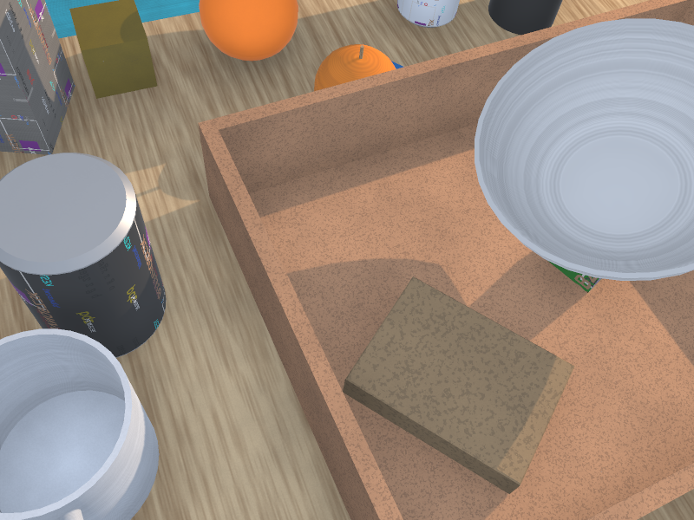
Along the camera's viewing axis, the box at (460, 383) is 39 cm out.
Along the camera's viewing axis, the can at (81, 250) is 32 cm out.
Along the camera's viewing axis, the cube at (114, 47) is 49 cm out.
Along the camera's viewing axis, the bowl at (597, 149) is 45 cm out.
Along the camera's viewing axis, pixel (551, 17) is 59 cm out.
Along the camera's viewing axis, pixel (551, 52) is 43 cm out.
